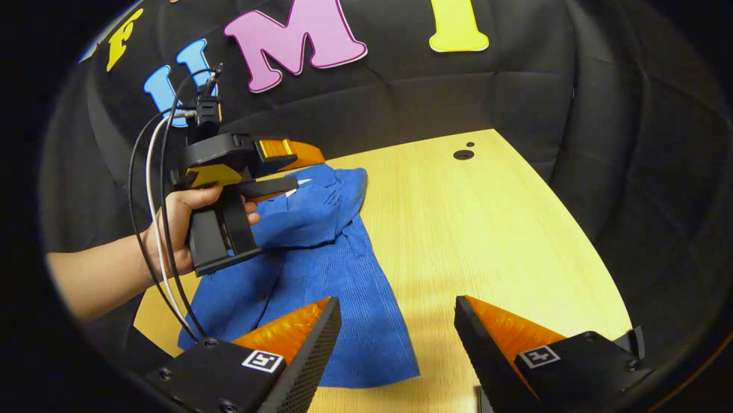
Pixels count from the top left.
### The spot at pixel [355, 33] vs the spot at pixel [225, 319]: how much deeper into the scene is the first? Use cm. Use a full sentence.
The distance from the camera to the spot at pixel [355, 33] minus the distance to the spot at pixel [225, 319] comes out to 11.3cm.

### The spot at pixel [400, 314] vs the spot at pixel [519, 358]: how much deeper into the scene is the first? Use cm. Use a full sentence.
The distance from the camera to the spot at pixel [400, 314] minus the distance to the spot at pixel [519, 358] comes out to 23.5cm.

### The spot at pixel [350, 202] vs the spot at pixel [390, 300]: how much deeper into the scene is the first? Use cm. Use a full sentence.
The distance from the camera to the spot at pixel [350, 202] minus the distance to the spot at pixel [390, 300] comes out to 19.6cm.

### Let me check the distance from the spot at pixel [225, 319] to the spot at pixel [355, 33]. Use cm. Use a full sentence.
The 3D distance between the spot at pixel [225, 319] and the spot at pixel [355, 33] comes to 76.7cm.

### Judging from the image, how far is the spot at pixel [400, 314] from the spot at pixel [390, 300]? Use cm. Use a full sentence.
distance from the spot at pixel [400, 314] to the spot at pixel [390, 300] is roughly 2.9cm

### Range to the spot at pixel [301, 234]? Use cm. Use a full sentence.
From where the picture was taken, the spot at pixel [301, 234] is about 47.6cm away.

